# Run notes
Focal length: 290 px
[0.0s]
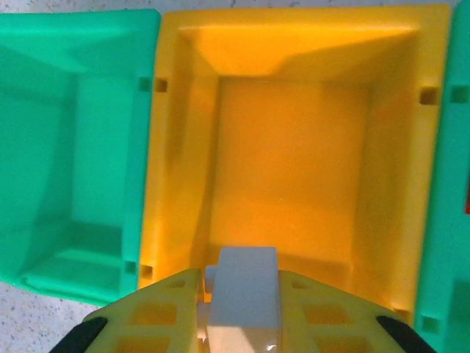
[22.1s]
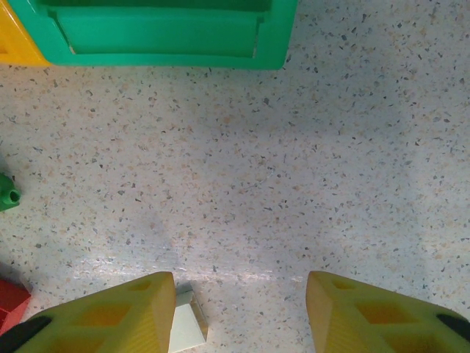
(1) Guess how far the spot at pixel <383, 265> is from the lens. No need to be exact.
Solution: About 195 mm.
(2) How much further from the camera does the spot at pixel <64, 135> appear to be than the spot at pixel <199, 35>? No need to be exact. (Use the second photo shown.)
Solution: About 49 mm.
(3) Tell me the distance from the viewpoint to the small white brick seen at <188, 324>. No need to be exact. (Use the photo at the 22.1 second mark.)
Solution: About 188 mm.
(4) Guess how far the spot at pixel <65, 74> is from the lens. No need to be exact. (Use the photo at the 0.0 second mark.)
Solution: About 215 mm.
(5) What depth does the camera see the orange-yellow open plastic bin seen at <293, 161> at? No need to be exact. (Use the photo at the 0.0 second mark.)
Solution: About 195 mm.
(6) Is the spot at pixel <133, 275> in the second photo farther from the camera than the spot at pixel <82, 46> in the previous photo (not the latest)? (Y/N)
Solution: Y.
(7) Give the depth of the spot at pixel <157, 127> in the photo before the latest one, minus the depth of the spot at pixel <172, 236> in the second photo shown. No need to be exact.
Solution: -60 mm.
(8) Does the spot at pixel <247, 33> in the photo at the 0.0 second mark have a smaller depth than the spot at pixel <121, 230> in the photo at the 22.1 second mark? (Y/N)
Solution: Y.
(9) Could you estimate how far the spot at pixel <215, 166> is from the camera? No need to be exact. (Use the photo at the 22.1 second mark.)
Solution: About 185 mm.
